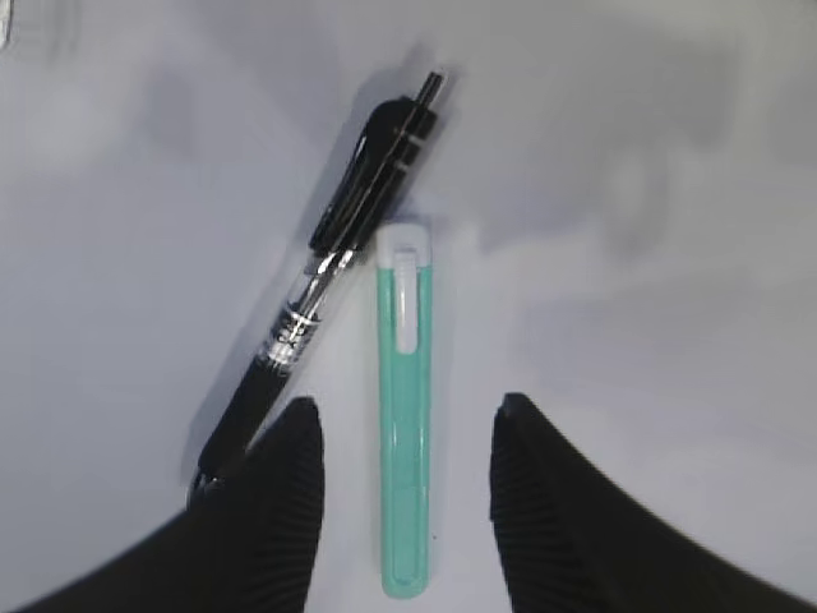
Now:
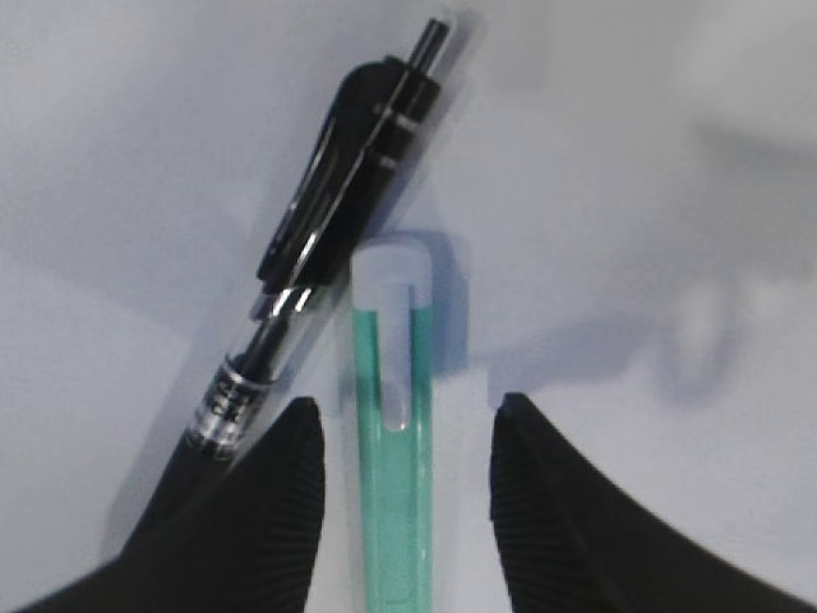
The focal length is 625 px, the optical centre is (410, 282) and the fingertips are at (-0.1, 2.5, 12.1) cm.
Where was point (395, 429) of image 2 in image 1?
[406, 353]
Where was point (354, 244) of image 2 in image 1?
[378, 222]
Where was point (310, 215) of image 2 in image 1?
[348, 201]
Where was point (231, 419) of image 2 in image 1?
[291, 346]
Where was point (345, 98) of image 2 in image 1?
[373, 124]
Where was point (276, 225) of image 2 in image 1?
[325, 205]
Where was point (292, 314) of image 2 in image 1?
[335, 270]
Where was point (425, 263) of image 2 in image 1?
[428, 236]
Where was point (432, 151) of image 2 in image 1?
[431, 159]
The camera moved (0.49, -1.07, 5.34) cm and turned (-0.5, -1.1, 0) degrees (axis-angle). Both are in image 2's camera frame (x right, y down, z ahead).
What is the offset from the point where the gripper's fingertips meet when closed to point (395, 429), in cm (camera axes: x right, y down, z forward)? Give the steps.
Match in image 1: (406, 353)
Lens distortion: small
Without the rotation = (406, 353) rotated by (0.5, 1.1, 0) degrees = (418, 347)
Parallax in y = 347 − 429 = -82 px
Pixels from centre = 347 − 282 = 65 px
Depth = (focal length × move down − pixels from centre × move ahead) / parallax = (625 × (-1.07) − 65 × 5.34) / (-82) = (-668.75 − 347.1) / (-82) = -1015.85 / (-82) = 12.4 cm
Right of the camera = (x − centre x) × depth / focal length = (395 − 410) × 12.4 / 625 = -0.3 cm
Down from the camera = (y − centre y) × depth / focal length = (429 − 282) × 12.4 / 625 = 2.9 cm
Offset = (right, down, depth) − fingertips = (-0.3, 2.9, 12.4) − (-0.1, 2.5, 12.1) = (-0.2, 0.4, 0.3) cm
Between the fingers? yes
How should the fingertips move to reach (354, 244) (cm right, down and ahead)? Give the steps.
Match in image 1: (378, 222)
Lens distortion: small
Without the rotation = (378, 222) rotated by (0.5, 1.1, 0) degrees = (390, 217)
Parallax in x = 390 − 354 = 36 px
Pixels from centre = 390 − 410 = -20 px
Depth = (focal length × move right − pixels from centre × move ahead) / parallax = (625 × 0.49 − (-20) × 5.34) / 36 = (306.25 − (-106.8)) / 36 = 413.05 / 36 = 11.5 cm
Right of the camera = (x − centre x) × depth / focal length = (354 − 410) × 11.5 / 625 = -1.0 cm
Down from the camera = (y − centre y) × depth / focal length = (244 − 282) × 11.5 / 625 = -0.7 cm
Offset = (right, down, depth) − fingertips = (-1.0, -0.7, 11.5) − (-0.1, 2.5, 12.1) = (-0.9, -3.2, -0.6) cm
Between the fingers? no
